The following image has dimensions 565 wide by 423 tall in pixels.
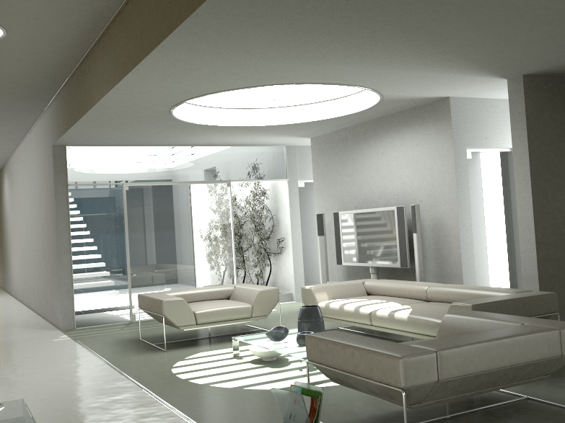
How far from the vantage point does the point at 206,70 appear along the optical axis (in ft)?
18.2

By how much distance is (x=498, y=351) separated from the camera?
3769mm

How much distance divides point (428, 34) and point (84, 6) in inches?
114

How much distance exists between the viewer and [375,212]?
8.55m

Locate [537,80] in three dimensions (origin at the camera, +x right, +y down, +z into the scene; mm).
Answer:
(2630, -1359, 6755)

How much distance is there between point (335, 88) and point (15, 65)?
12.4 ft

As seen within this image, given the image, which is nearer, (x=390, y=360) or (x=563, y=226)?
(x=390, y=360)

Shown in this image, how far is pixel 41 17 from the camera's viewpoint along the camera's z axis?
5.59 m

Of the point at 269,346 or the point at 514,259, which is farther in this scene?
the point at 514,259

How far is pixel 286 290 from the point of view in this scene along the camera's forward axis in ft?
36.9

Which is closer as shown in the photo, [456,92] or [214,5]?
[214,5]

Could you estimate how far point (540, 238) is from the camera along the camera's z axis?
6.65m

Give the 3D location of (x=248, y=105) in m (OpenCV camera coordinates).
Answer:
(-0.46, -1.44, 8.64)

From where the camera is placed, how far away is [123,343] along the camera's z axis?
7.74m

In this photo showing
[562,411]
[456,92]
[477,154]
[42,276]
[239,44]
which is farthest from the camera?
[42,276]

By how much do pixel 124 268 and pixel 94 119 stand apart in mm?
2962

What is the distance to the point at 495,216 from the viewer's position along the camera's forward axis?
26.4 ft

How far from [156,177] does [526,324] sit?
6815 mm

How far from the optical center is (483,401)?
454 centimetres

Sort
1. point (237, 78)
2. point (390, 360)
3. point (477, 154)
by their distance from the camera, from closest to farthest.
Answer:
point (390, 360), point (237, 78), point (477, 154)

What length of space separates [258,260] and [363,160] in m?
3.23

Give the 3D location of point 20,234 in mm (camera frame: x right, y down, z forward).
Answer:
(-5589, 494, 13396)

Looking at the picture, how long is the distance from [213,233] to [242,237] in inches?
65.3
